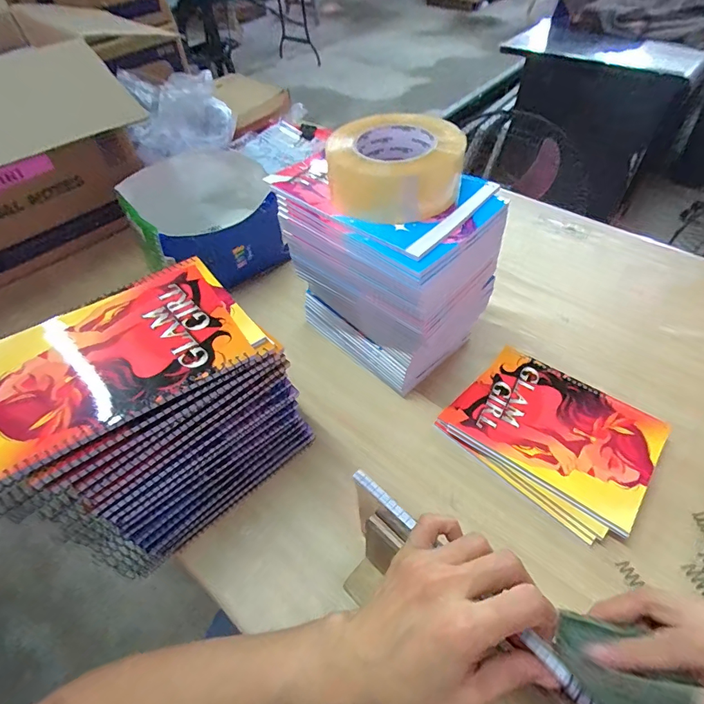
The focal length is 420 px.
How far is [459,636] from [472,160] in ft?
8.65

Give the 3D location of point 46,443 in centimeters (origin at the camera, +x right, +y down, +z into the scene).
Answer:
(-21.7, 6.5, 29.6)

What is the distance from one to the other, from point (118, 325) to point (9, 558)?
151.6 centimetres

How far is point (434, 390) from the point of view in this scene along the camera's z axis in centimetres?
55.3

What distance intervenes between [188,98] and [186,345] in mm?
742

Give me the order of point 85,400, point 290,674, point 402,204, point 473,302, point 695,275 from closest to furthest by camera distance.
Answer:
point 290,674 < point 85,400 < point 402,204 < point 473,302 < point 695,275

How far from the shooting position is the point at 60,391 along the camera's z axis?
1.078 feet

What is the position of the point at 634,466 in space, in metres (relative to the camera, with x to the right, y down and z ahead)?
(0.300, 0.122, 0.443)

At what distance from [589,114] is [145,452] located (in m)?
2.40

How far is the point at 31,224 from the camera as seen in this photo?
745mm

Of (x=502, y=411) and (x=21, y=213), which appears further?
(x=21, y=213)

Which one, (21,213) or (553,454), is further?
(21,213)

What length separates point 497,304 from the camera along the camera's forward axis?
600 millimetres

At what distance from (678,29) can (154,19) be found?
2.15 meters

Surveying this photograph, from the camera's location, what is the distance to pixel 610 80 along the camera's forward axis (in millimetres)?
1845

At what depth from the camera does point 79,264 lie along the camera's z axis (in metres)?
0.82

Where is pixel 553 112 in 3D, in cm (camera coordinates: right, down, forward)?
(99.4, -118.5, 205.8)

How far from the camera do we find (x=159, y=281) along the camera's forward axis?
0.41m

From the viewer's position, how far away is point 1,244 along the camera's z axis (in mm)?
738

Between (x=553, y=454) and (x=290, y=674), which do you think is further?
(x=553, y=454)

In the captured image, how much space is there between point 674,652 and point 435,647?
5.08 inches

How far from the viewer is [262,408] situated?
41.7 centimetres

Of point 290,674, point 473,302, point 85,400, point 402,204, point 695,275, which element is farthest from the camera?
point 695,275
